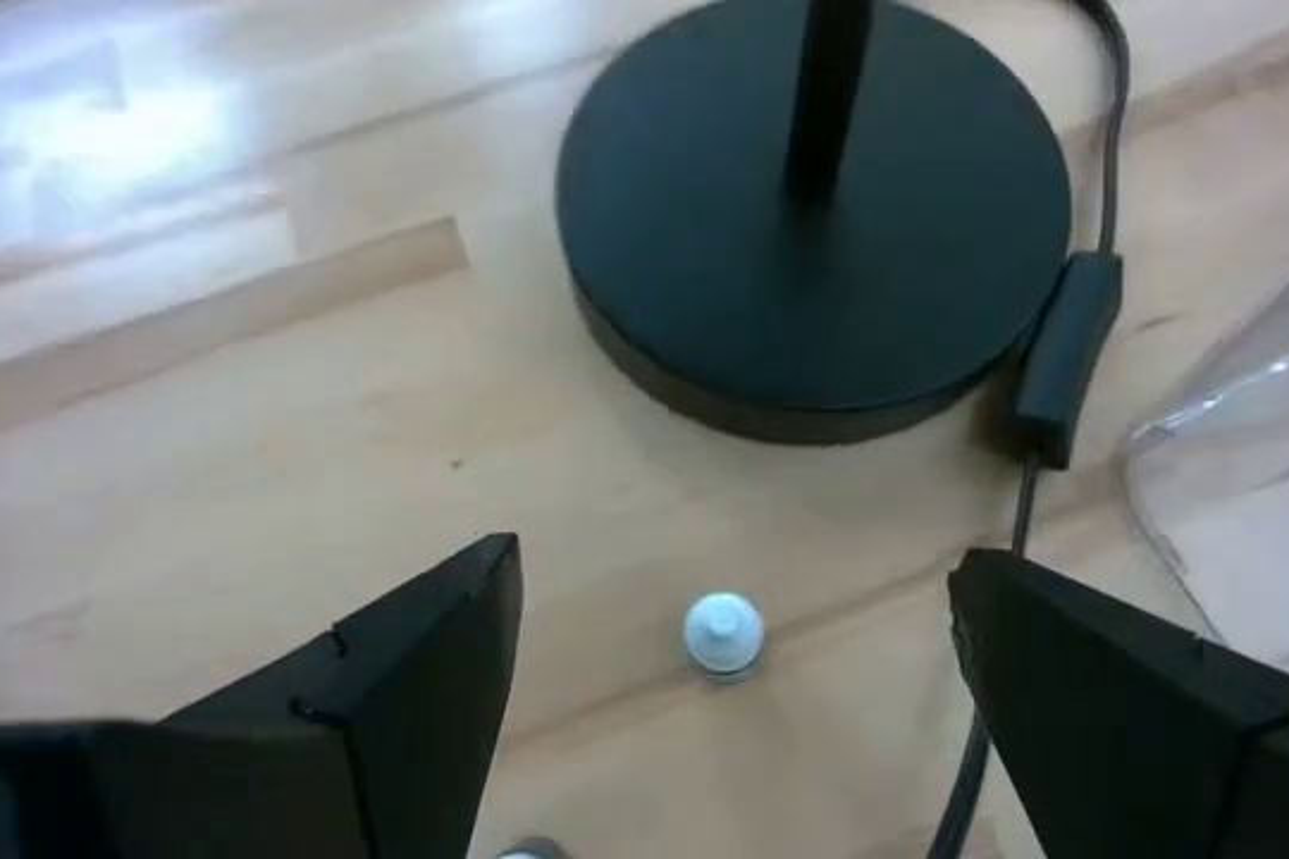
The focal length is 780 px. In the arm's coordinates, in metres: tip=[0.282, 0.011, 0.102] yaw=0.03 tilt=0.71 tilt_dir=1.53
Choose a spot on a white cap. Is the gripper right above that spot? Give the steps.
White cap: at (724, 623)
Where the gripper would land: (699, 633)
Offset right in the picture: about 0.006 m
Offset up in the picture: about 0.002 m
Picture right, in the arm's axes = (cos(yaw), sin(yaw)) = (cos(0.03), sin(0.03)) = (1.000, 0.030)
Picture up, in the arm's axes = (-sin(yaw), cos(yaw)) = (-0.030, 1.000)
Move = offset right * picture right + offset up * picture up = 0.006 * (1.000, 0.030) + 0.002 * (-0.030, 1.000) = (0.006, 0.002) m
New position = tip + move = (0.282, 0.011) + (0.006, 0.002) = (0.288, 0.013) m
Length of the move = sqrt(0.006^2 + 0.002^2) = 0.006 m
Lined up (within 0.02 m)? 0.006 < 0.02, so yes
